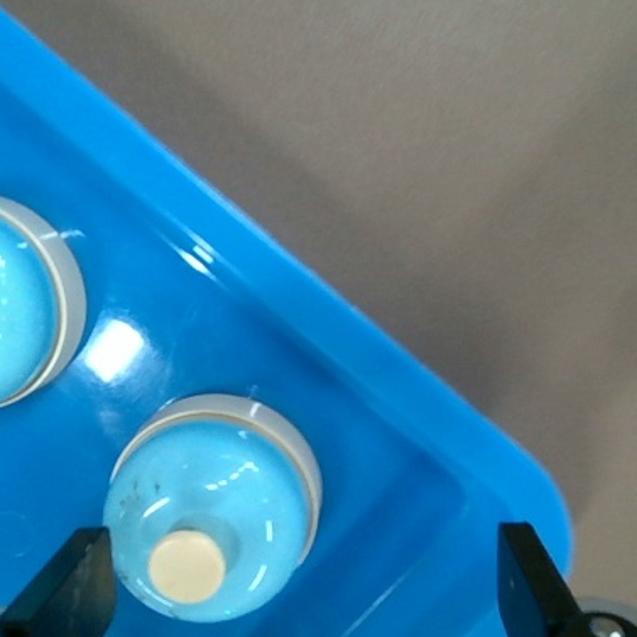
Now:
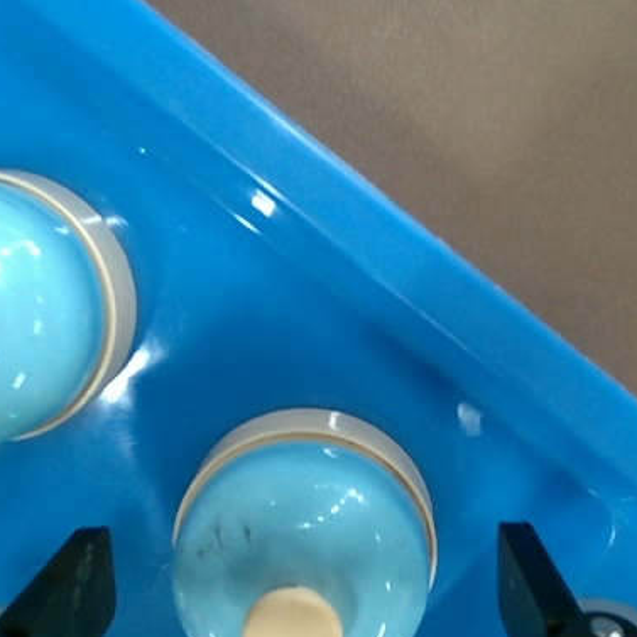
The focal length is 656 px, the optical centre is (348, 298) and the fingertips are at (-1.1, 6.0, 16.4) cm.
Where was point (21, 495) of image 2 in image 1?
out of view
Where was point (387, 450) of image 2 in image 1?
[282, 431]
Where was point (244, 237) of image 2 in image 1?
[173, 258]
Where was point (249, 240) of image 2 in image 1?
[177, 261]
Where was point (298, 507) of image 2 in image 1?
[203, 471]
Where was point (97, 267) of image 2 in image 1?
[51, 275]
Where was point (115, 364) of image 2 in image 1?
[68, 350]
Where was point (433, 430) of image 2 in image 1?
[324, 417]
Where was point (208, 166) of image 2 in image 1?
[143, 204]
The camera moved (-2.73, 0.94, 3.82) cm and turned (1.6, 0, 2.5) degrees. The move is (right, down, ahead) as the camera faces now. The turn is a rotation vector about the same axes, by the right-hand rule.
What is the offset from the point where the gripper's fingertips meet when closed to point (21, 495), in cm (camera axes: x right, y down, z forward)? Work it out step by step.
Same point in image 1: out of view, so can't triangulate
Depth by eye ≈ 17.0 cm
Right of the camera ≈ -8.6 cm
Down from the camera ≈ 5.2 cm
From the fingertips = (right, down, depth) - fingertips = (-8.6, 5.2, 17.0) - (-1.1, 6.0, 16.4) = (-7.5, -0.8, 0.6) cm
Between the fingers? no
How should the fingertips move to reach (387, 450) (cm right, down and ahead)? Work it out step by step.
Same point in image 1: (282, 431)
Lens distortion: small
Corrected for the turn = (282, 431) rotated by (-1.6, 0, -2.5) degrees = (288, 453)
Parallax in x = 288 - 387 = -99 px
Pixels from centre = 288 - 348 = -60 px
Depth = (focal length · move right - pixels from centre · move ahead) / parallax = (656 · (-2.73) - (-60) · 3.82) / (-99) = (-1790.88 - (-229.2)) / (-99) = -1561.68 / (-99) = 15.8 cm
Right of the camera = (x - centre x) · depth / focal length = (387 - 348) · 15.8 / 656 = 0.9 cm
Down from the camera = (y - centre y) · depth / focal length = (450 - 298) · 15.8 / 656 = 3.7 cm
From the fingertips = (right, down, depth) - fingertips = (0.9, 3.7, 15.8) - (-1.1, 6.0, 16.4) = (2.0, -2.3, -0.6) cm
Between the fingers? no
